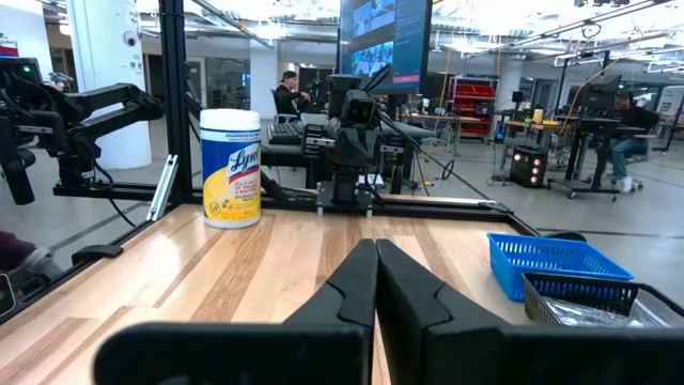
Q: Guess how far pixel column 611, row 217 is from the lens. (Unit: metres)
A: Approximately 3.53 m
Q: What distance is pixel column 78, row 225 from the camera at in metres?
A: Approximately 2.68 m
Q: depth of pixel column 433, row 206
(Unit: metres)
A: Approximately 0.80 m
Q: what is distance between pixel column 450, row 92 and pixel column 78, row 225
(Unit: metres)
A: Approximately 4.94 m
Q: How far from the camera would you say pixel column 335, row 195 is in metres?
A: Approximately 0.77 m
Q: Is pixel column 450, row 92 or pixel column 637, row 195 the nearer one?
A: Pixel column 637, row 195
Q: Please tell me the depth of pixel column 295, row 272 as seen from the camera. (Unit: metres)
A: Approximately 0.51 m
